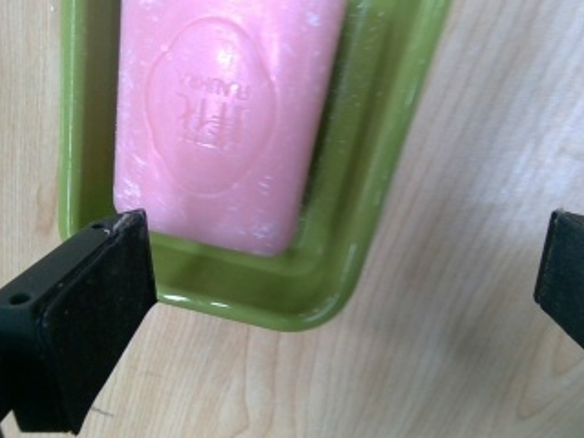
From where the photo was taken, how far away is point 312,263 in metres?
0.140

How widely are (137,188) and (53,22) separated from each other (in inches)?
2.80

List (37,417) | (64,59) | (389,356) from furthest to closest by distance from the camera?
(389,356) → (64,59) → (37,417)

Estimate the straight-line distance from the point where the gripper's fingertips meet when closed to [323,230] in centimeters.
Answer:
2.7

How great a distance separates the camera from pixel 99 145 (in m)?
0.117

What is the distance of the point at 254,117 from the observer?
99 millimetres

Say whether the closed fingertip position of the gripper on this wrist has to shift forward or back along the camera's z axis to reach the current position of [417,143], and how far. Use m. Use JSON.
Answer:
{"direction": "forward", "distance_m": 0.027}

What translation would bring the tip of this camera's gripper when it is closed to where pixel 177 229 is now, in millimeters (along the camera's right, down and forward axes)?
(-45, 1, 3)

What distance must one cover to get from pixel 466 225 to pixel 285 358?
9.6 cm

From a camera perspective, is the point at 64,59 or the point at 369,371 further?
the point at 369,371

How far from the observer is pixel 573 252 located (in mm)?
81

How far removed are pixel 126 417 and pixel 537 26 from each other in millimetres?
241

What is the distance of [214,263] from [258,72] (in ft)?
0.228

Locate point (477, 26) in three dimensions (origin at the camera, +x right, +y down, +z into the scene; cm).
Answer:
(5.8, -6.1, 12.2)

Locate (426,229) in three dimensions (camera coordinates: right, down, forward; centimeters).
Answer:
(5.1, 0.4, 14.9)

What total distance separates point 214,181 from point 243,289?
0.042 m

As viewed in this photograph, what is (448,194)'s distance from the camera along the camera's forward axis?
0.143 meters

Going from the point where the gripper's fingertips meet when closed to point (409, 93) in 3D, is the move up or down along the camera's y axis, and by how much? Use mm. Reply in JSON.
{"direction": "up", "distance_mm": 34}

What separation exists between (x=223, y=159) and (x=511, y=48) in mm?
98

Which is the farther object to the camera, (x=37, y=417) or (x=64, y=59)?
(x=64, y=59)

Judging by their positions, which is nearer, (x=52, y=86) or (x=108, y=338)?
(x=108, y=338)

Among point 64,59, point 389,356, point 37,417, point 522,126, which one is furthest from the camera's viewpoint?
point 389,356

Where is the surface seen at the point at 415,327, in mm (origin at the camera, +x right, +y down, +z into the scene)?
(52, 46, 165)

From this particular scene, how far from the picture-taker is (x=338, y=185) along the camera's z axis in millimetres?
134

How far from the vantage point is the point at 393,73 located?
0.106 m

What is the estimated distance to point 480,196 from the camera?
14.2cm

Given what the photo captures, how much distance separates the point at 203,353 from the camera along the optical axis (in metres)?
0.181
